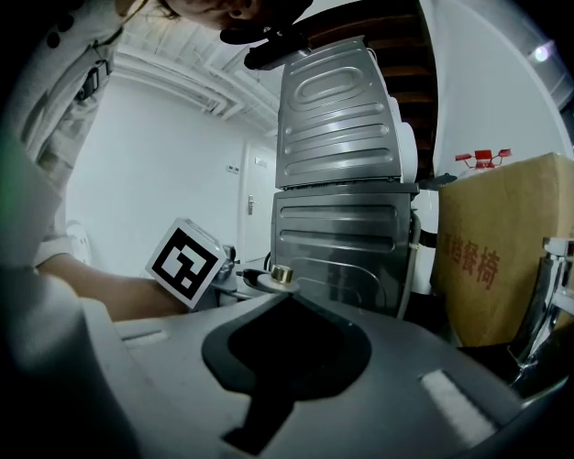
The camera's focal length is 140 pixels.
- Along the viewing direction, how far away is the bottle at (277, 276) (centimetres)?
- About 19.0 cm
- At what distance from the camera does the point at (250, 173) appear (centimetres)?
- About 212.4 cm
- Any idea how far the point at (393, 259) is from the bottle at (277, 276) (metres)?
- About 0.354 m
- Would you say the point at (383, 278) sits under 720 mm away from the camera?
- Yes
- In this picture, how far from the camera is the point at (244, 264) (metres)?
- About 2.132 m
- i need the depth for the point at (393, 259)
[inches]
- About 13.2 in
